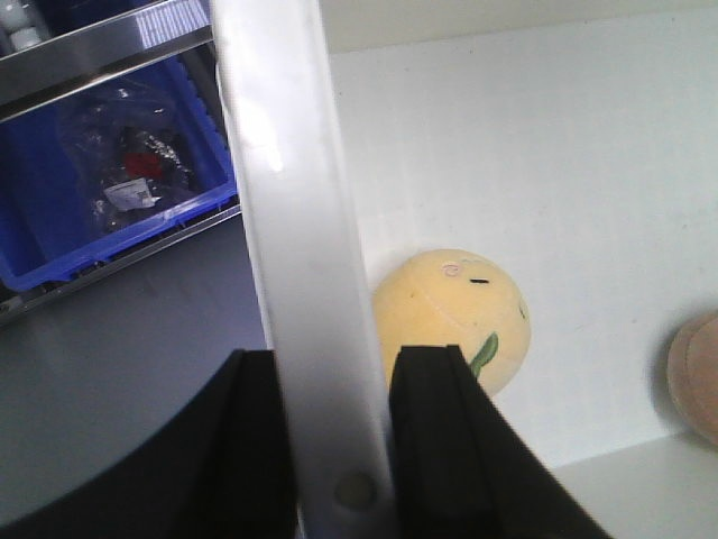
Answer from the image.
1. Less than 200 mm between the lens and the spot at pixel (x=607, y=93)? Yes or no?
no
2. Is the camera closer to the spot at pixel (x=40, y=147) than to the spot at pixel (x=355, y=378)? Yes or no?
no
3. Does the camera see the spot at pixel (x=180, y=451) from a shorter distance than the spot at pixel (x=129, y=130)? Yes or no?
yes
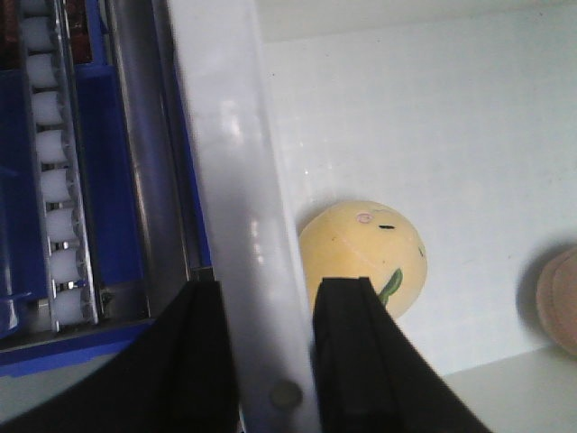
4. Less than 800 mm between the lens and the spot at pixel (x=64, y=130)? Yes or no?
yes
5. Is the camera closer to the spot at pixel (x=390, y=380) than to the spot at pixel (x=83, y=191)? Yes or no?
yes
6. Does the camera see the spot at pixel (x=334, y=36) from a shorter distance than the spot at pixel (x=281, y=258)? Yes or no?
no
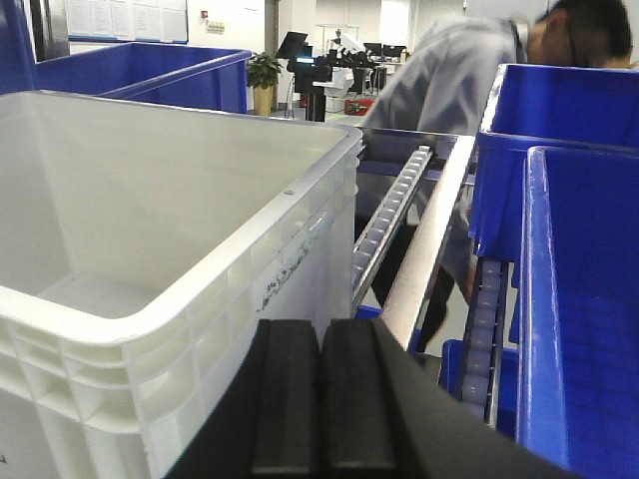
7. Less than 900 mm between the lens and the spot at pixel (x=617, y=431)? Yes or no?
yes
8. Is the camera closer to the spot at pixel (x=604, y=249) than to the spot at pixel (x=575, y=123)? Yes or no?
yes
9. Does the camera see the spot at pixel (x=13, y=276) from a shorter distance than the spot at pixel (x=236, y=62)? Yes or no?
yes
